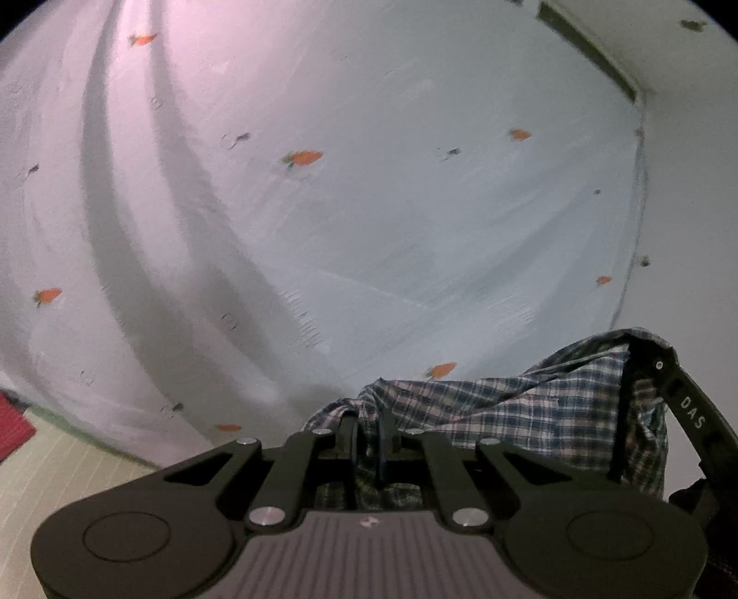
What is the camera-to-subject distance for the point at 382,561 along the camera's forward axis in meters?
0.049

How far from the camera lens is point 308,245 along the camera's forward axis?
23.37 inches

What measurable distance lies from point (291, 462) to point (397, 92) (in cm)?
71.2

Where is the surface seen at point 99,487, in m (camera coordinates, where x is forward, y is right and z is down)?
(0.447, -0.519, 0.288)

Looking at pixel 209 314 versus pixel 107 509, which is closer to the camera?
pixel 107 509

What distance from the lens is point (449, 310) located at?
0.703 metres

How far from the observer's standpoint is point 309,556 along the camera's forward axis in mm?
49

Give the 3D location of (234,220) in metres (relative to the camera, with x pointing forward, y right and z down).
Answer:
(0.536, -0.242, -0.193)

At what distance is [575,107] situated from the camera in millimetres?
702

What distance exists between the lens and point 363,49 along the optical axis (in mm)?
523

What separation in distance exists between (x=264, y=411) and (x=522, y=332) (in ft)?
1.938

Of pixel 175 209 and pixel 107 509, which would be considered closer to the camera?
pixel 107 509

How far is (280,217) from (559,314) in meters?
0.713

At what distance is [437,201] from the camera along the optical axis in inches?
25.71

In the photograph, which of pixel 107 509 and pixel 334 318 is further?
pixel 334 318

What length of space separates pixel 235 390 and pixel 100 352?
28.2cm

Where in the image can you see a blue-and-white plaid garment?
[517, 415]

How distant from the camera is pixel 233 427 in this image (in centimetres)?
62.8
